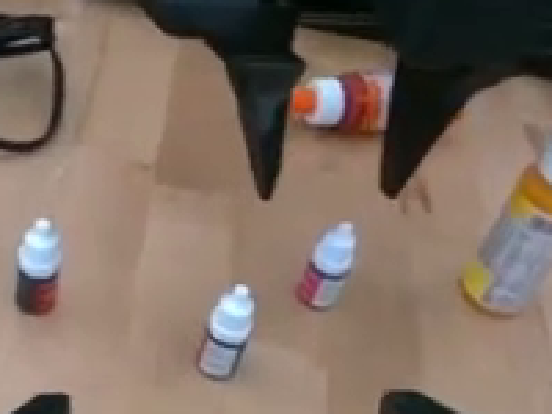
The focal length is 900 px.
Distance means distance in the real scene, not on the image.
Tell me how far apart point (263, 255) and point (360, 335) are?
0.214ft

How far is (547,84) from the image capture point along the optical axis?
692 millimetres

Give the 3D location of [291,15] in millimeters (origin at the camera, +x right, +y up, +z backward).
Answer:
(4, 72, -350)

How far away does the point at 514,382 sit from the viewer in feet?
1.47

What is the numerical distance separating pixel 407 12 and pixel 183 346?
0.578 ft

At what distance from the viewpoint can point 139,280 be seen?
429mm

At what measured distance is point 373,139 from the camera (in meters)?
0.58

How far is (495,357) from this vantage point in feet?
1.50

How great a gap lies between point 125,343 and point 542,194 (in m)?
0.20

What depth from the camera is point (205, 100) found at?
561mm

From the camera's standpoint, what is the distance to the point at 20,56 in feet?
1.78

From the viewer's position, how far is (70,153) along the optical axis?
1.602ft

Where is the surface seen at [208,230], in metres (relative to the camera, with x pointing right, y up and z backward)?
(-0.037, -0.013, -0.471)

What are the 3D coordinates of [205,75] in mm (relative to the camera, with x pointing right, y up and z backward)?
(-47, 83, -583)

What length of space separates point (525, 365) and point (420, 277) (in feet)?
0.22

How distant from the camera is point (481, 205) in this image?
1.815ft

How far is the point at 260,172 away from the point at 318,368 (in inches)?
3.84
